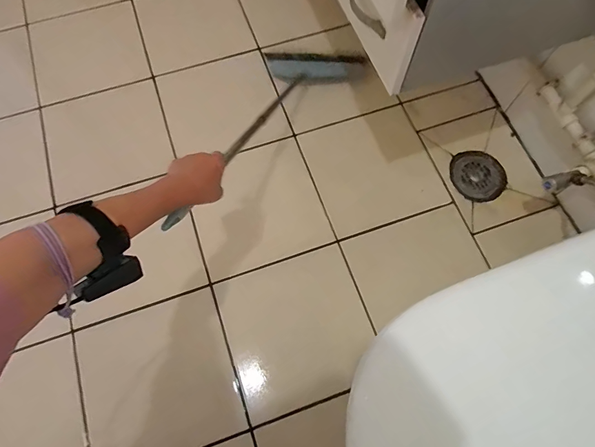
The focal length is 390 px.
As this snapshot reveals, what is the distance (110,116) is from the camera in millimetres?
1152

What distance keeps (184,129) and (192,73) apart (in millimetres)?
199

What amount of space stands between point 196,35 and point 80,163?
0.548m

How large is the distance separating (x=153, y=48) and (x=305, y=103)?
0.565 metres

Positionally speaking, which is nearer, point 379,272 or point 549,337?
point 549,337

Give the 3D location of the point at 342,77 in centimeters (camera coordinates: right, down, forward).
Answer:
(12.1, -39.6, 104.7)

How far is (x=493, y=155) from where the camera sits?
3.291 feet

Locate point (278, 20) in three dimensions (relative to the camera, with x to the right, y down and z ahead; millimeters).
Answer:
(-60, -636, 1216)

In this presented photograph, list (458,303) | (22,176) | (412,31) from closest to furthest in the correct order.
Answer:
(458,303)
(412,31)
(22,176)

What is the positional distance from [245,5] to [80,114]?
606mm

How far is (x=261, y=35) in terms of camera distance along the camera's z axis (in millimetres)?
1235

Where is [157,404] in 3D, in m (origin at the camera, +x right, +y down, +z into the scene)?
(-0.292, 0.377, 0.806)

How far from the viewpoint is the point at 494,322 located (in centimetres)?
43.4

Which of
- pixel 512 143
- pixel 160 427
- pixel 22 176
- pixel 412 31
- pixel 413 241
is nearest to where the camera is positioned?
pixel 412 31

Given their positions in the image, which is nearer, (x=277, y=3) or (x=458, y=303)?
(x=458, y=303)

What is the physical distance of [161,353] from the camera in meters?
0.842

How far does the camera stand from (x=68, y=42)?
1155 millimetres

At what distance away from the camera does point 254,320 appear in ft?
2.818

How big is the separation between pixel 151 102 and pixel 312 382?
910 mm

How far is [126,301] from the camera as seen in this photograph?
85.0 centimetres

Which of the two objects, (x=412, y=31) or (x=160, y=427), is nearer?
(x=412, y=31)

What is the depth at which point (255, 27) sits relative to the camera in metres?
1.237

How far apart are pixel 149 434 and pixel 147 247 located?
378mm
